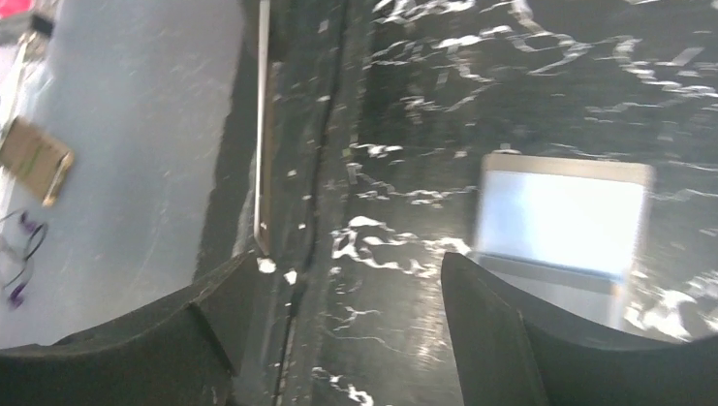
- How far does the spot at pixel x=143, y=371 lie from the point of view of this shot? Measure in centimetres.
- 6.8 cm
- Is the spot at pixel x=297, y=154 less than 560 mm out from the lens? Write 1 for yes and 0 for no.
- 1
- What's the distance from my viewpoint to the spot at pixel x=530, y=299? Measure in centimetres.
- 9.5 cm
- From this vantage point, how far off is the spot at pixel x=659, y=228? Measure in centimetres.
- 27.2 cm
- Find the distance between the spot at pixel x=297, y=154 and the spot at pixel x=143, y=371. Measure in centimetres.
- 34.4 cm
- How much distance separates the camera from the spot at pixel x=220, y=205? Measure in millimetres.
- 428 mm
